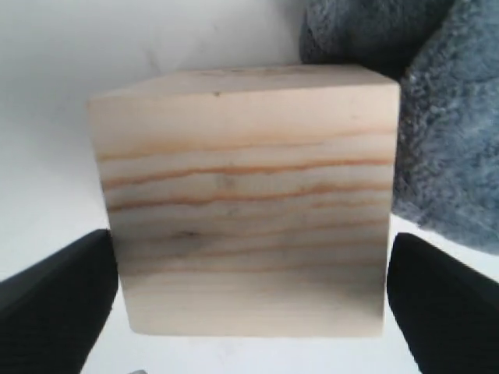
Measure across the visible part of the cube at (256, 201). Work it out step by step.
Actual span ≈ 7.7 cm
Edge pixels: (105, 201), (391, 201)
Apparent span = 391 - 105 = 286 px
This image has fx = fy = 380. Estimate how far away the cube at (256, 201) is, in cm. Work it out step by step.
Depth = focal length × actual span / apparent span = 380 × 7.7 / 286 = 10.2 cm
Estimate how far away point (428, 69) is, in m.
0.103
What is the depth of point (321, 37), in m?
0.148
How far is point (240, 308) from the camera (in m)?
0.115
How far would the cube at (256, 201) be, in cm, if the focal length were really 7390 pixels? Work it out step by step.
Depth = focal length × actual span / apparent span = 7390 × 7.7 / 286 = 199.0 cm
